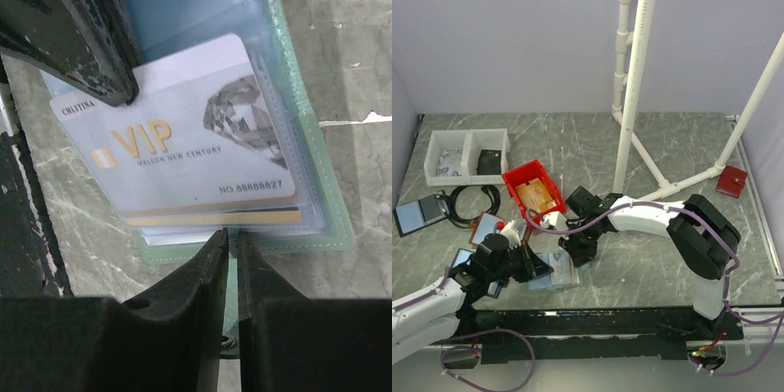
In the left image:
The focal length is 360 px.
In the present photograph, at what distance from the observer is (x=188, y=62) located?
10.6 centimetres

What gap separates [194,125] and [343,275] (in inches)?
3.37

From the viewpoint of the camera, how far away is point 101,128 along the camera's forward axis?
0.137m

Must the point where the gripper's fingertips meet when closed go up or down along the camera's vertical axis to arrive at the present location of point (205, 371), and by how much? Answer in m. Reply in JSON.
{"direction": "down", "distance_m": 0.020}

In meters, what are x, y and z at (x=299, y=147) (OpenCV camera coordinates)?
(0.036, -0.017, 0.121)

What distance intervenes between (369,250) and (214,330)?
7.5 cm

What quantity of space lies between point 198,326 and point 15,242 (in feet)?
0.641

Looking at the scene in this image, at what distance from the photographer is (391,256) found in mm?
128

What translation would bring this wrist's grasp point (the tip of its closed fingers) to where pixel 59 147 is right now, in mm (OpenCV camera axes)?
(-83, -42, 40)

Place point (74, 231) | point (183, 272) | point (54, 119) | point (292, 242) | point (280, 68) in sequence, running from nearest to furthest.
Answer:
point (183, 272) < point (280, 68) < point (292, 242) < point (54, 119) < point (74, 231)

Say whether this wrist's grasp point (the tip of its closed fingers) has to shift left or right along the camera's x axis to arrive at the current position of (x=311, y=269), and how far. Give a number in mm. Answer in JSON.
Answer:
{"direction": "right", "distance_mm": 34}

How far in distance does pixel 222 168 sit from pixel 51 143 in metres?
0.103

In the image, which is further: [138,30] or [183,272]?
[138,30]

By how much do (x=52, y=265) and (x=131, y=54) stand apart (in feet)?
0.508

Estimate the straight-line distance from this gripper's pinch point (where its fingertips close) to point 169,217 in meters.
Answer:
0.029

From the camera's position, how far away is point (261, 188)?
0.129 metres

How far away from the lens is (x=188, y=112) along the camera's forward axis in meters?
0.118

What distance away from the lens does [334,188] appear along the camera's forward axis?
125 millimetres

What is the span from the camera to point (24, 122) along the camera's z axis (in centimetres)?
19.4

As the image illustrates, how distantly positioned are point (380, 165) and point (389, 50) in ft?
0.127

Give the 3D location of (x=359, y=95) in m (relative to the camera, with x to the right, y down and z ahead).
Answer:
(0.056, -0.035, 0.115)

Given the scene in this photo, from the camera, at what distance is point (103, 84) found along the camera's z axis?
11.2 centimetres

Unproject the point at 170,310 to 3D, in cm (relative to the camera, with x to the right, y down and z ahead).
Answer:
(-0.5, 2.2, 7.0)

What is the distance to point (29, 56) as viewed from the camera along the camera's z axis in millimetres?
108

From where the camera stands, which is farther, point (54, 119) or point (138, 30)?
point (54, 119)

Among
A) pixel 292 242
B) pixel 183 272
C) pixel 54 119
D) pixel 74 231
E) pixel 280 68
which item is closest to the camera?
pixel 183 272
